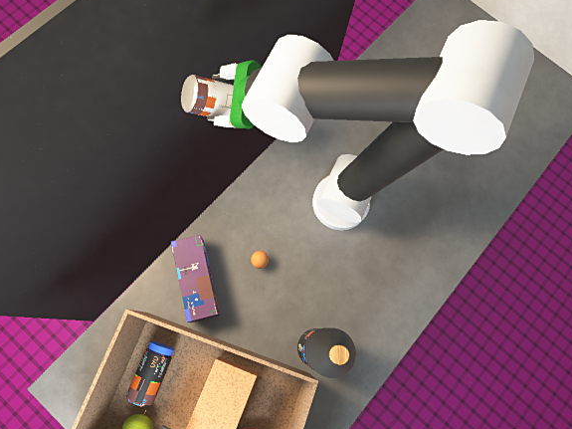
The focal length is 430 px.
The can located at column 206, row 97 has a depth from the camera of 842 mm.
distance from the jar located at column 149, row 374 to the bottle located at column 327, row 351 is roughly 416 mm
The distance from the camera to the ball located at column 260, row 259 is 1010 mm.
